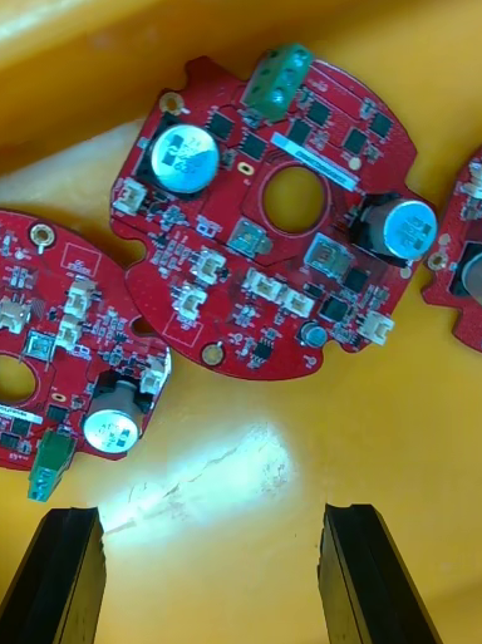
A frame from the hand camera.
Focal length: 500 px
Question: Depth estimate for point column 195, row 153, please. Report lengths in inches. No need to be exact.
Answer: About 5 inches.

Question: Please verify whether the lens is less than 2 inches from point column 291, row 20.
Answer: No.

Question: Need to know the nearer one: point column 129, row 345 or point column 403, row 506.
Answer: Point column 129, row 345.

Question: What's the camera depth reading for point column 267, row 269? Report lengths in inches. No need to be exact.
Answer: About 6 inches.

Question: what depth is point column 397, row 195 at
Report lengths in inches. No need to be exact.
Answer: About 5 inches.

